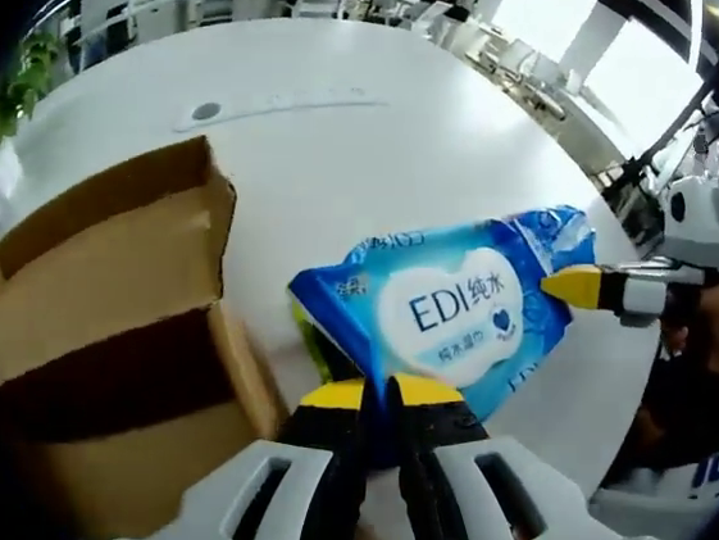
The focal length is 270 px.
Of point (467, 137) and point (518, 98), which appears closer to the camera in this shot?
point (467, 137)

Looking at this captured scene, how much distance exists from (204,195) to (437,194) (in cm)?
22.1

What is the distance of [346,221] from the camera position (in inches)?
8.74

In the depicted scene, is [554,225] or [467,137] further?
[467,137]

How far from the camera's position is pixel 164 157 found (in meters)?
0.159

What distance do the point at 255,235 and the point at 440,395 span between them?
0.562 feet

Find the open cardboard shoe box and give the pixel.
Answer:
(105,296)

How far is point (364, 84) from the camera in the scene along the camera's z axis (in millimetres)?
353

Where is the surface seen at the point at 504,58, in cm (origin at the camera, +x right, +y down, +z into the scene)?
(187.4, -282.8, 240.1)

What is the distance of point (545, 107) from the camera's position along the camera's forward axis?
2.344 meters

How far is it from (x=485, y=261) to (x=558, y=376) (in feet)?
0.505

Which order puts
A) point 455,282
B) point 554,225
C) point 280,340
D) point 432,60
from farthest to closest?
1. point 432,60
2. point 554,225
3. point 280,340
4. point 455,282

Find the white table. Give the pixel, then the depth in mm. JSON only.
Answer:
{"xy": [349, 155], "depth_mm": 261}

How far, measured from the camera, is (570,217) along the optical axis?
20.1 centimetres

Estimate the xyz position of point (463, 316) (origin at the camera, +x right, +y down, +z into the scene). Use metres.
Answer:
(0.056, 0.026, 0.138)

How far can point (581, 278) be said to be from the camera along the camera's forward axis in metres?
0.134

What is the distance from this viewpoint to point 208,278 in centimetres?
17.0

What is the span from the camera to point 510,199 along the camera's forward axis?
29.0 cm

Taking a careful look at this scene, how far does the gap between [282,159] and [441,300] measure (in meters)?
0.199
